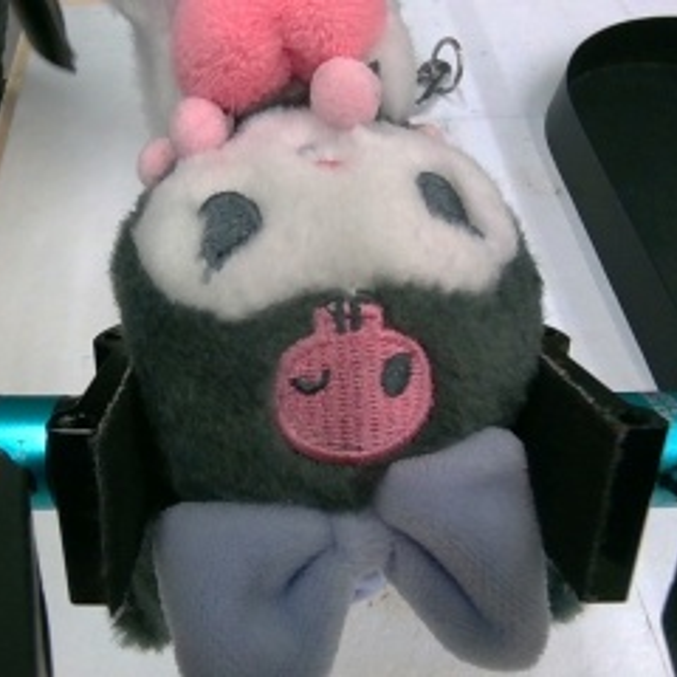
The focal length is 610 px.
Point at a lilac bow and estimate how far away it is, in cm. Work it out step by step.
Location: (260, 565)
Edges: (167, 614), (541, 541)
Span in pixels = sqrt((541 - 167)^2 + (614 - 541)^2) = 381 px
True span: about 4.2 cm
Distance = focal length * true span / span in pixels = 610 * 4.2 / 381 = 6.7 cm
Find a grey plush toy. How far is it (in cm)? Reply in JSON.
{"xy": [328, 286], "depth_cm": 6.0}
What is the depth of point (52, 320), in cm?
28.1
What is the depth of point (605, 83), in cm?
36.5
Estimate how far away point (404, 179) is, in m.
0.064
